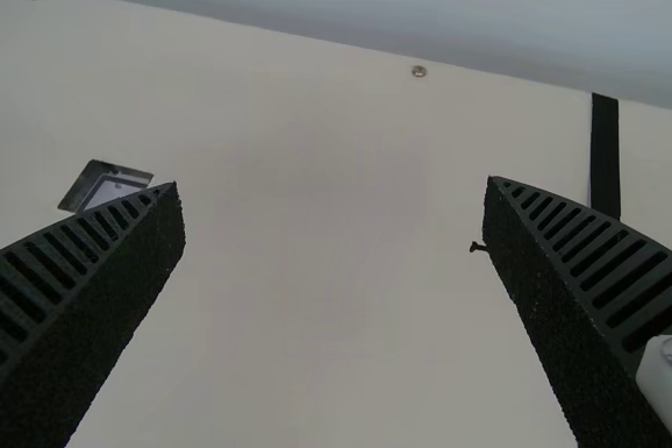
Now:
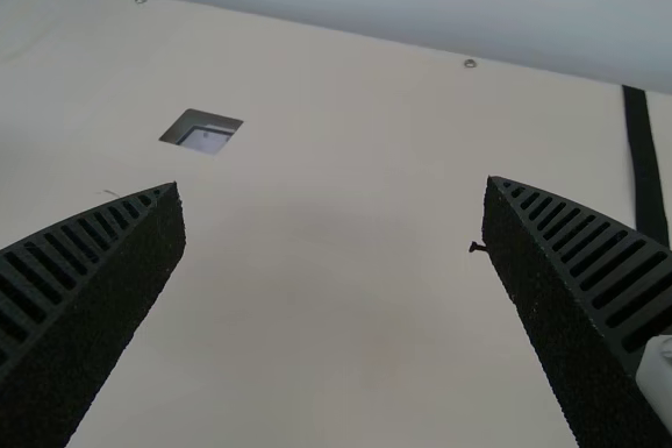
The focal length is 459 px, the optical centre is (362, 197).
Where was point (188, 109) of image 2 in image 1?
[92, 161]
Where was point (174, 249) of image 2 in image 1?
on the gripper
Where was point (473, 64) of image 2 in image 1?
[423, 72]
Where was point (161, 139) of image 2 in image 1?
[59, 206]
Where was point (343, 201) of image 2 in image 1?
[263, 283]
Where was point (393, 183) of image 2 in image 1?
[320, 253]
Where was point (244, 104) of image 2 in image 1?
[156, 148]
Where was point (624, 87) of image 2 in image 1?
[594, 96]
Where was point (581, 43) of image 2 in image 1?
[549, 37]
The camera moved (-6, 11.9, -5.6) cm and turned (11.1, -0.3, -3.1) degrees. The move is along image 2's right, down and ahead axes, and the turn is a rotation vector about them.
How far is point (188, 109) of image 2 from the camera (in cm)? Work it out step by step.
In image 1: (92, 161)
Lens distortion: small
With the camera's turn undone = (92, 161) rotated by (-11.1, 0.3, 3.1) degrees = (95, 236)
Shift in y = 236 - 109 = 127 px
Pixels from centre = 236 - 197 = 39 px
Depth = (focal length * move down - pixels from centre * move ahead) / shift = (459 * 11.9 - 39 * (-5.6)) / 127 = (5462.1 - (-218.4)) / 127 = 5680.5 / 127 = 44.7 cm
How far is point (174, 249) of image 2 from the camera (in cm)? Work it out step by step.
In image 1: it moves with the camera, so can't triangulate
Depth by eye ~ 11.7 cm
